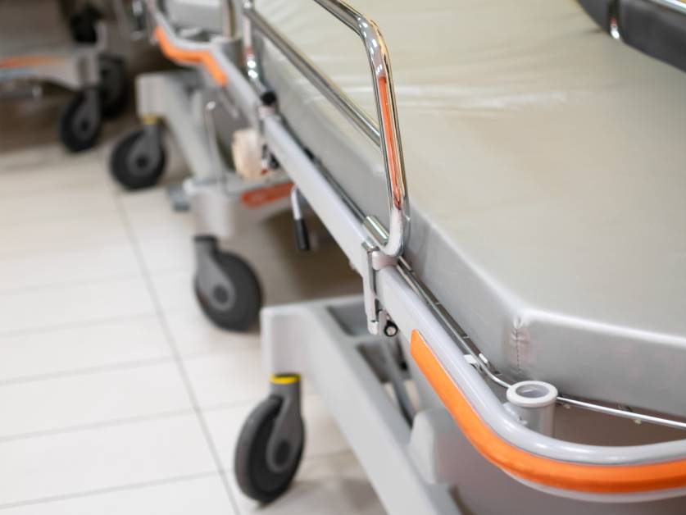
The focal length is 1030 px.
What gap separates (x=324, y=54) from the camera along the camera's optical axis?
2143 mm

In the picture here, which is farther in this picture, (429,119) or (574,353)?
(429,119)

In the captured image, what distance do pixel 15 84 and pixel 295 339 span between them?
10.7ft

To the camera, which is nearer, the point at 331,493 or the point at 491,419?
the point at 491,419

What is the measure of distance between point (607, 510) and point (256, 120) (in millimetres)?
1072

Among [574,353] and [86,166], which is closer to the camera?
[574,353]

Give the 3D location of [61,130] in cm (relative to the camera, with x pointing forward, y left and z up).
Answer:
(410, 112, 50)

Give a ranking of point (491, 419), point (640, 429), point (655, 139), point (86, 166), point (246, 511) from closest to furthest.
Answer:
point (491, 419) → point (640, 429) → point (655, 139) → point (246, 511) → point (86, 166)

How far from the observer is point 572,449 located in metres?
1.08

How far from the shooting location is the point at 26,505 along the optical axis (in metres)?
2.20

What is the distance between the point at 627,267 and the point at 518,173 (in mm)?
328

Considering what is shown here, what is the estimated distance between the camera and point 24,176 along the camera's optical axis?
3958 millimetres

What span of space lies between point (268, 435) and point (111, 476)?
39 cm

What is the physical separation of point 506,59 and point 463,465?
0.93 m

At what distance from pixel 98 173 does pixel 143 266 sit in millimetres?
874

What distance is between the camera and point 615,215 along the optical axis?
1.45 meters

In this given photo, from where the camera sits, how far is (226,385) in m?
2.63

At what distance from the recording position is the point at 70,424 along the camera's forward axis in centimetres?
248

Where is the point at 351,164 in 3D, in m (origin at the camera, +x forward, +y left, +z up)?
(1.73, -0.01, 0.16)

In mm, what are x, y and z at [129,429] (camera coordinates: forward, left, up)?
(2451, 508, -409)

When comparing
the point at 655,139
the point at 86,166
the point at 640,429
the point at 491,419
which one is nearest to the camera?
the point at 491,419

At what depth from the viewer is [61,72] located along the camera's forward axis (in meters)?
3.94

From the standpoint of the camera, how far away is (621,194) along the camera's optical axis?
1.52 metres
